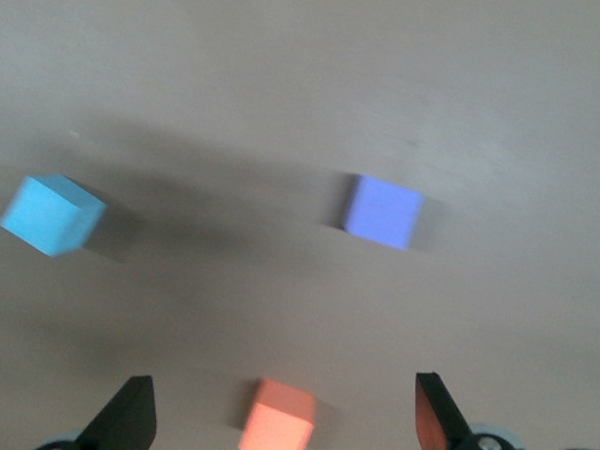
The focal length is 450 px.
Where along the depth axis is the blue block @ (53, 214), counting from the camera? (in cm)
45.0 centimetres
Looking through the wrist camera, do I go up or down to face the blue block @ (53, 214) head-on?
Up
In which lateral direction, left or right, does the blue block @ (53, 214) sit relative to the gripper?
Left
